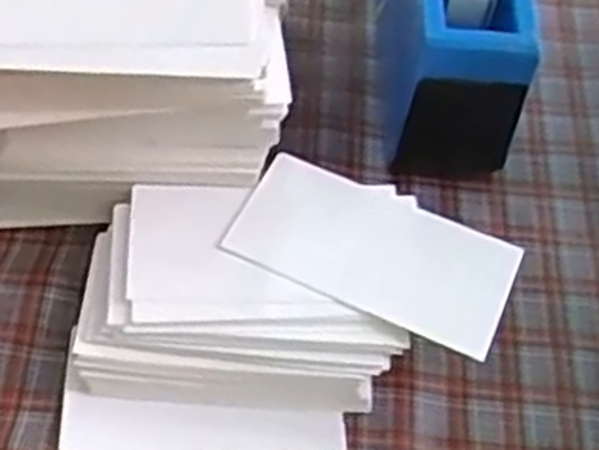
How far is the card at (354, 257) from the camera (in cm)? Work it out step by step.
Endpoints: (251, 193), (505, 307)
Physical span ≈ 10.2 cm
Span in the image = √((505 - 251)² + (307 - 193)²) = 278 px
Focal length ≈ 980 px
Depth = focal length × physical span / span in the image = 980 × 10.2 / 278 = 36.0 cm
